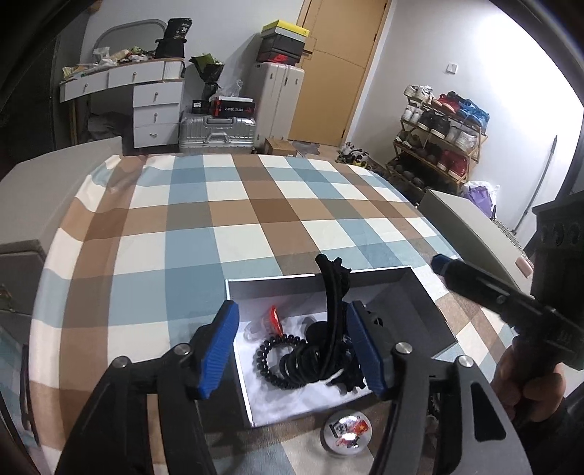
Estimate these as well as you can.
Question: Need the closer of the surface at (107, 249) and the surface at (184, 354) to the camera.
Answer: It's the surface at (184, 354).

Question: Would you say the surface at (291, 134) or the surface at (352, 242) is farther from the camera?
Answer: The surface at (291, 134) is deeper.

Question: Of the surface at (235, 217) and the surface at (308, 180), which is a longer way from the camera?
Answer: Looks like the surface at (308, 180).

